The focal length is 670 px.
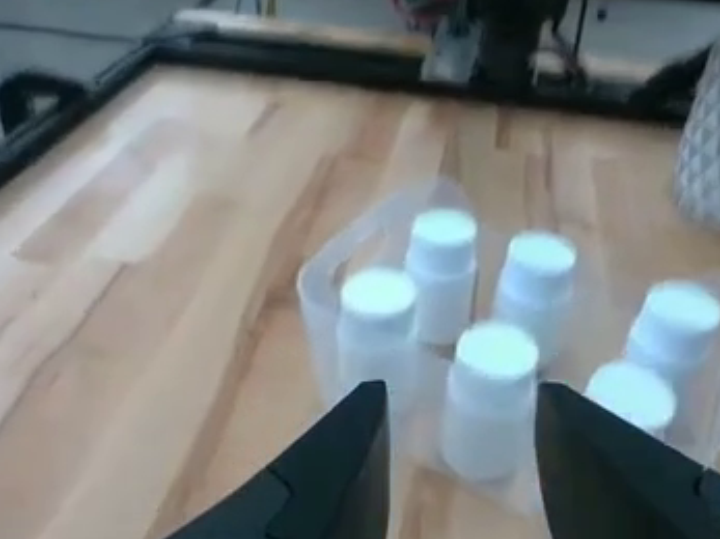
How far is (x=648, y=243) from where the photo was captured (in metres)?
0.511

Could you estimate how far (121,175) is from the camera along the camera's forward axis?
57.1 cm

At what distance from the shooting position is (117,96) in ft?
2.296

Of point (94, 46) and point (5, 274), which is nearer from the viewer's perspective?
point (5, 274)

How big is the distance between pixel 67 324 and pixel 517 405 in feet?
0.923

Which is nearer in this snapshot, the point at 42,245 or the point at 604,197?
the point at 42,245

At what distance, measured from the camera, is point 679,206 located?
558mm

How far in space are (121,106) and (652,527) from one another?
27.41 inches

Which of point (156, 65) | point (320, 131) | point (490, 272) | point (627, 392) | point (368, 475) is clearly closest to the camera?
point (368, 475)

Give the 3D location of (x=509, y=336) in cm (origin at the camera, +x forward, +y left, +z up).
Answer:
(30.2, -6.8, -3.1)

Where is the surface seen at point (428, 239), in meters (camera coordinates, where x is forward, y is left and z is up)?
(0.371, -0.038, 0.016)

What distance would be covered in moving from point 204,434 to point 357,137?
1.188 feet

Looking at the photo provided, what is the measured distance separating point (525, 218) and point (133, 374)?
12.51 inches

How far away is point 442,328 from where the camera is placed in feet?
1.326

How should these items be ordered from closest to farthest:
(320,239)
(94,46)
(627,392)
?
(627,392)
(320,239)
(94,46)

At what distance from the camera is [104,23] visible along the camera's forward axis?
3.951m

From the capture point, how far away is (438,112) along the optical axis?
692 millimetres

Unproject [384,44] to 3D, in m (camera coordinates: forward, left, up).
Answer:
(0.805, -0.031, 0.266)

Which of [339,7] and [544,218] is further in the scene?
[339,7]

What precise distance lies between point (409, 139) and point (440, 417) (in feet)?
1.178

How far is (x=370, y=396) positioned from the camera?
0.326ft

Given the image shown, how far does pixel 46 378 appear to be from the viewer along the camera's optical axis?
1.260 feet
